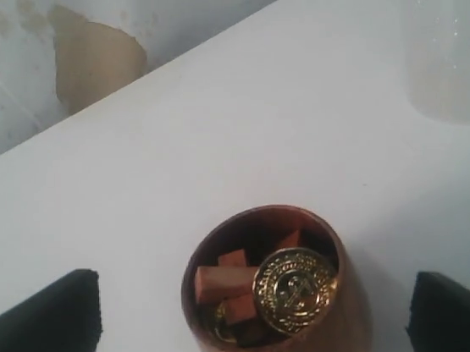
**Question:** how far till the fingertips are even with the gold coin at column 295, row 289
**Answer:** Approx. 1.2 in.

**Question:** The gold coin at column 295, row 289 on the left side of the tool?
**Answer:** Nope.

